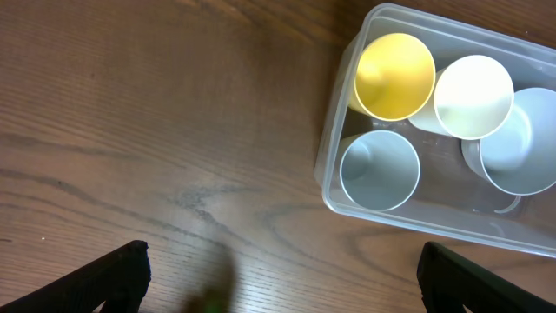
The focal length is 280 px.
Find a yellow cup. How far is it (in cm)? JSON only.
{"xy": [396, 72], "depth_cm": 29.5}
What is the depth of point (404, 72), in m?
0.281
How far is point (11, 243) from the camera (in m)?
0.322
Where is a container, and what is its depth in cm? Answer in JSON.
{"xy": [458, 209], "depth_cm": 36.5}
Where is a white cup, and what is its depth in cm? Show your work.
Pixel: (464, 113)
Endpoints: (437, 81), (502, 123)
Size in pixels = sqrt((502 - 437)**2 + (123 - 81)**2) = 77 px
True size ~ 7.3 cm
Depth = focal length * true size / size in pixels = 280 * 7.3 / 77 = 26.5 cm
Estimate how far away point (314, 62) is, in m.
0.330
